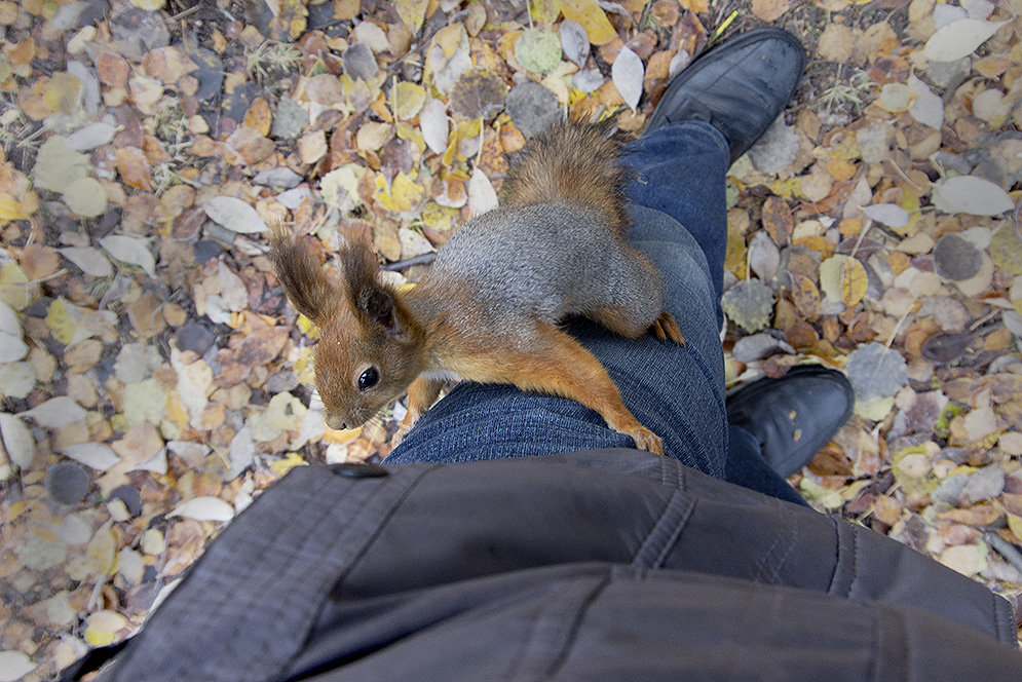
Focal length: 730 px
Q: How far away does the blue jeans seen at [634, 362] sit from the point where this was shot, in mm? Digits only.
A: 560
